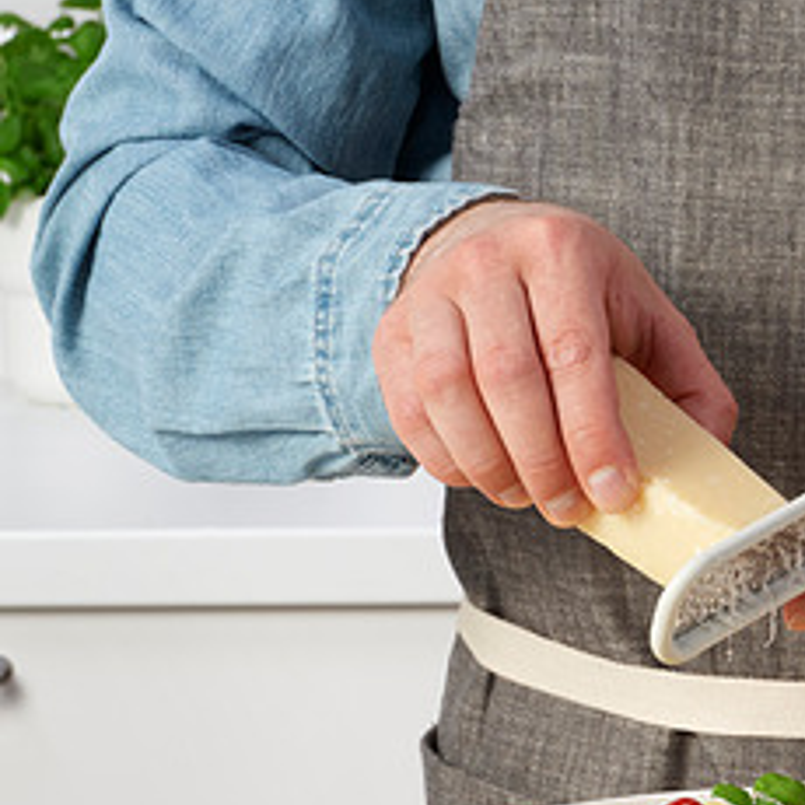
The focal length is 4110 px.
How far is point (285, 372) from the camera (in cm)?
151.2
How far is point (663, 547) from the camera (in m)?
1.332
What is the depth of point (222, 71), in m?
1.621
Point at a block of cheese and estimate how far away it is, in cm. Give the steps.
Pixel: (677, 484)
Edges: (635, 369), (687, 558)
Apparent span = √((687 − 635)² + (558 − 369)²) = 196 px
True span ≈ 6.4 cm
Depth = focal length × true span / apparent span = 4110 × 6.4 / 196 = 134.2 cm
